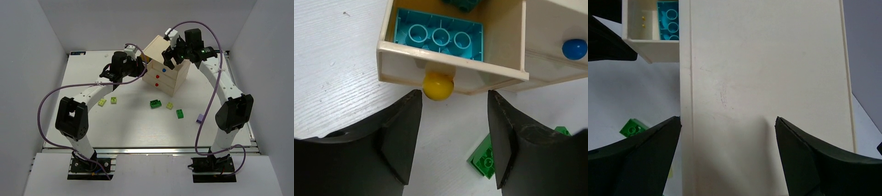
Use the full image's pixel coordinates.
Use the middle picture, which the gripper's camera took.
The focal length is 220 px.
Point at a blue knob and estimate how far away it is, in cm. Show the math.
Pixel: (574, 49)
Edge pixels: (574, 38), (574, 60)
Size in the image = 60 - 38 = 22 px
Real size: about 1.8 cm
Distance from the camera = focal length * real size / size in the image = 220 * 1.8 / 22 = 18.0 cm
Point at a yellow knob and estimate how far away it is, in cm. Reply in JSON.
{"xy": [438, 86], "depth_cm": 13.1}
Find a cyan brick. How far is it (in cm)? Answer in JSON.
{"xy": [439, 36], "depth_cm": 15.5}
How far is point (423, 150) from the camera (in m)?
0.311
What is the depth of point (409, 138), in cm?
11.6
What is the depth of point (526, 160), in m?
0.058
